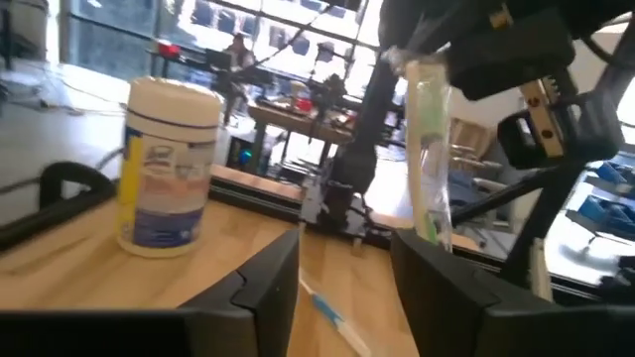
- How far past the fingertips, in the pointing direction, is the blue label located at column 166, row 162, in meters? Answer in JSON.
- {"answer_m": 0.253}
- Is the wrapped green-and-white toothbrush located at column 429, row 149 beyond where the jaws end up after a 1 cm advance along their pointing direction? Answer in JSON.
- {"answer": true}
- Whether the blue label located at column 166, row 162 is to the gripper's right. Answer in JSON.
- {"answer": false}
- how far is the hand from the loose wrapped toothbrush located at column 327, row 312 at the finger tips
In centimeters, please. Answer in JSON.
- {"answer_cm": 32.2}
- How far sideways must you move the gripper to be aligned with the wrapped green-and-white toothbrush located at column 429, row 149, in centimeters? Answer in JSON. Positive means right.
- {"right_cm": 3.6}
